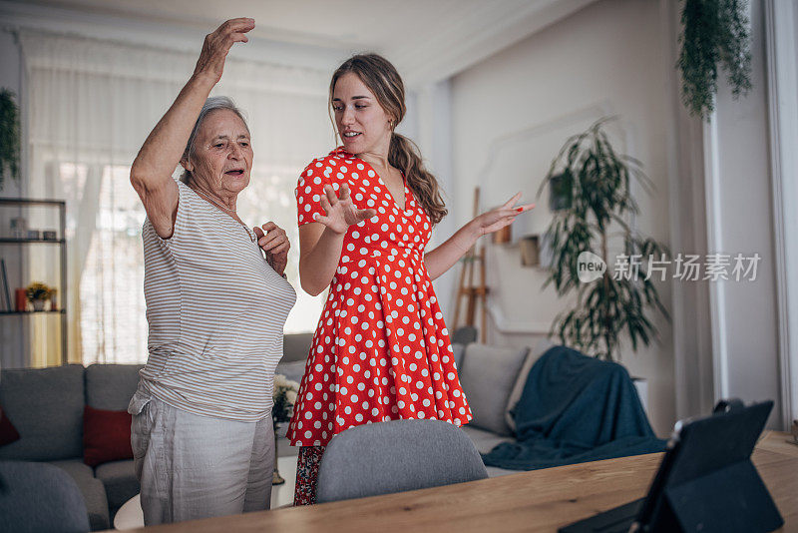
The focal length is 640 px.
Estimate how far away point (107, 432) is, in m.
3.16
